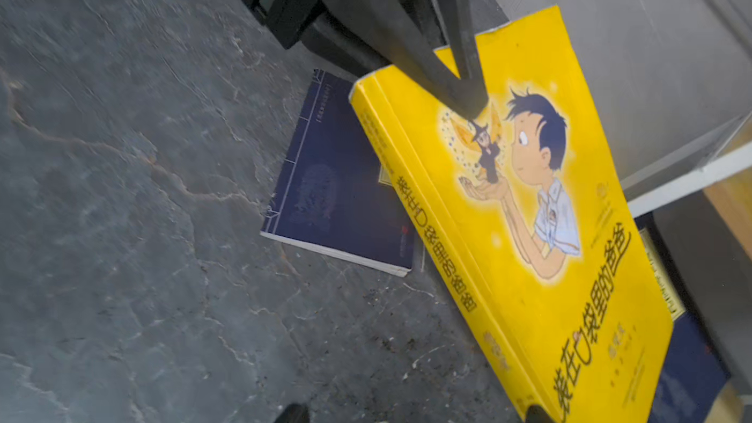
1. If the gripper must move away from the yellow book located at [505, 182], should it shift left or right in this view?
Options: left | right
left
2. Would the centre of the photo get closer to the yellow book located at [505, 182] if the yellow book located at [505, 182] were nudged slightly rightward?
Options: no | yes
no
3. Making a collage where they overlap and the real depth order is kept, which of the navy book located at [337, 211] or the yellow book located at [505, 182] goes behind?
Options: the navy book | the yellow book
the navy book
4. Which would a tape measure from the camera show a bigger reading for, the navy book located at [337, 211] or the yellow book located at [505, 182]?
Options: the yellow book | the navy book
the navy book
